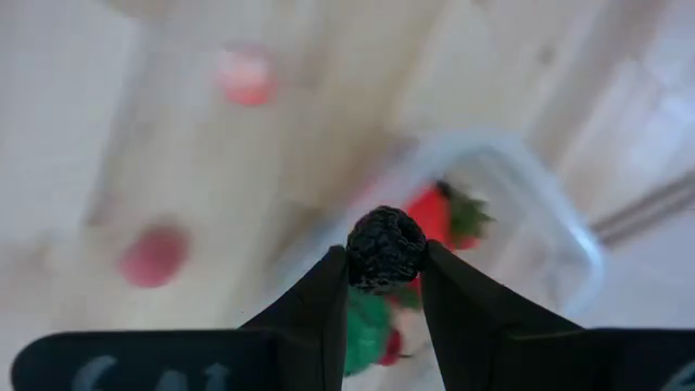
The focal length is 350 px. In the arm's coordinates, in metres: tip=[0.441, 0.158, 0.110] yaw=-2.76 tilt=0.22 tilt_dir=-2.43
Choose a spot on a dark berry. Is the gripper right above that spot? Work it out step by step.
Dark berry: pixel (387, 249)
Where the gripper would land: (383, 259)
Error right in the image ~ -0.001 m
Error up in the image ~ 0.007 m
Image right, in the arm's axes = (cos(yaw), sin(yaw)) = (cos(-2.76), sin(-2.76)) = (-0.928, -0.372)
Image up, in the arm's axes = (-sin(yaw), cos(yaw)) = (0.372, -0.928)
Move = error right * image right + error up * image up = -0.001 * (-0.928, -0.372) + 0.007 * (0.372, -0.928) = (0.004, -0.006) m
Goal = tip + move = (0.441, 0.158) + (0.004, -0.006) = (0.445, 0.152) m
Length of the move = sqrt(0.004**2 + (-0.006)**2) = 0.007 m
Lined up (within 0.02 m)? 0.007 < 0.02, so yes
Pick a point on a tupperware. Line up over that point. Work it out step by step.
Tupperware: pixel (543, 206)
Where the gripper would land: (383, 259)
Error right in the image ~ 0.155 m
Error up in the image ~ -0.027 m, after correcting for the viewing angle (in raw pixels, the point is above the landing spot)
Image right, in the arm's axes = (cos(yaw), sin(yaw)) = (cos(-2.76), sin(-2.76)) = (-0.928, -0.372)
Image up, in the arm's axes = (-sin(yaw), cos(yaw)) = (0.372, -0.928)
Move = error right * image right + error up * image up = 0.155 * (-0.928, -0.372) + (-0.027) * (0.372, -0.928) = (-0.154, -0.033) m
Goal = tip + move = (0.441, 0.158) + (-0.154, -0.033) = (0.287, 0.125) m
Length of the move = sqrt((-0.154)**2 + (-0.033)**2) = 0.157 m
Lined up already (within 0.02 m)? 0.157 >= 0.02, so no
